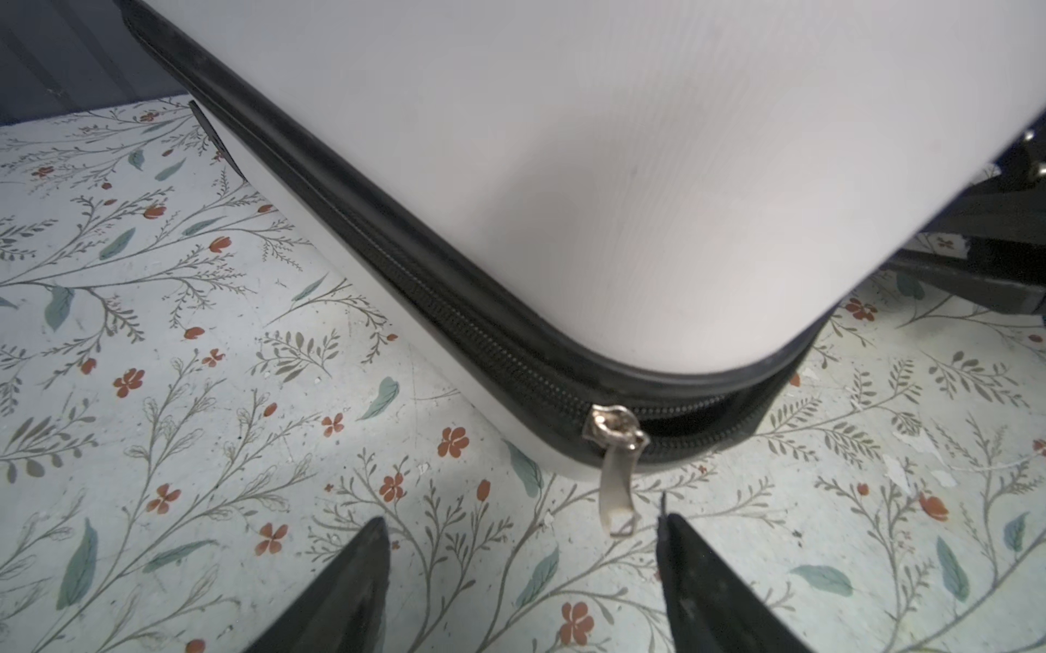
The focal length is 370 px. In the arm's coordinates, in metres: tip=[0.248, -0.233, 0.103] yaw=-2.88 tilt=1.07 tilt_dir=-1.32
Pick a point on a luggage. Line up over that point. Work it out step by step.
Luggage: at (604, 189)
Spot straight below the gripper: (518, 565)
Offset right in the picture ≈ 0.014 m
Offset up in the picture ≈ 0.039 m
Picture right, in the arm's axes = (cos(yaw), sin(yaw)) = (cos(-2.88), sin(-2.88)) = (-0.966, -0.259)
Picture up, in the arm's axes = (-sin(yaw), cos(yaw)) = (0.259, -0.966)
Move = offset right * picture right + offset up * picture up = 0.014 * (-0.966, -0.259) + 0.039 * (0.259, -0.966) = (-0.003, -0.041) m
Goal = tip + move = (0.248, -0.233) + (-0.003, -0.041) = (0.245, -0.274) m
Length of the move = sqrt((-0.003)^2 + (-0.041)^2) = 0.041 m
Already lined up (within 0.02 m)? 0.041 >= 0.02, so no
